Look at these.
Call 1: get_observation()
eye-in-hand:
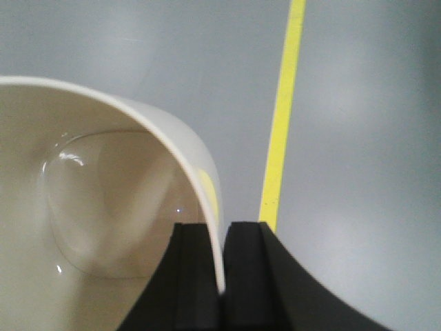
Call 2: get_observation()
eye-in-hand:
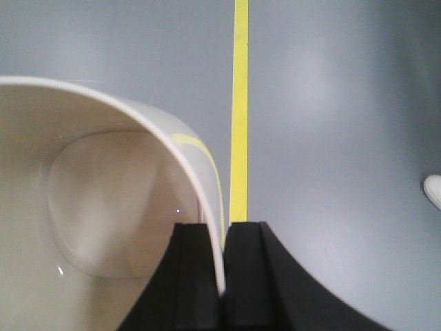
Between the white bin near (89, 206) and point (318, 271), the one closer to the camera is the white bin near (89, 206).
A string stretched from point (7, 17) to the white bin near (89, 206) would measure 145.5 centimetres.
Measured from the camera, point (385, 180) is 119.5 centimetres away.
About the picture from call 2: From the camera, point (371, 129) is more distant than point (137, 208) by 102.0 centimetres.
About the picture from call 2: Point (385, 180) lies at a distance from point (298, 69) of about 50.9 centimetres.
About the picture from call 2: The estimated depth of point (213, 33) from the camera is 132.8 centimetres.
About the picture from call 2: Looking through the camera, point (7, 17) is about 133.9 centimetres away.
